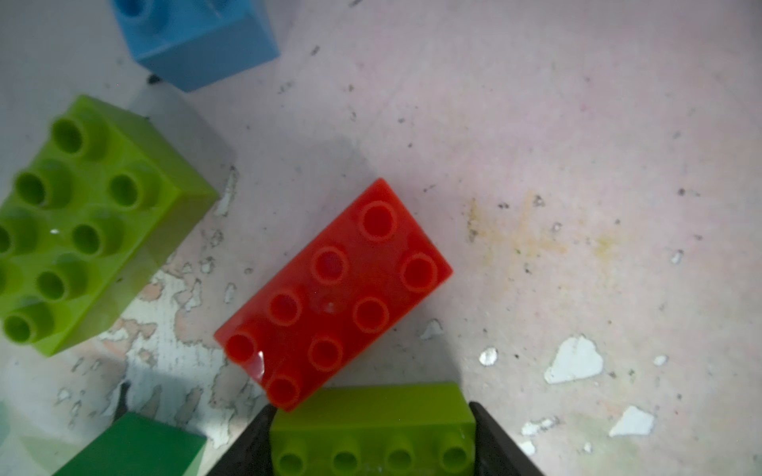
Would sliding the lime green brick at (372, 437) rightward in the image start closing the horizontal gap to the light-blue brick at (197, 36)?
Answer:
no
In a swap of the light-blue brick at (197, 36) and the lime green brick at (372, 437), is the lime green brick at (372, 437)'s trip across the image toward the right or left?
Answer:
left
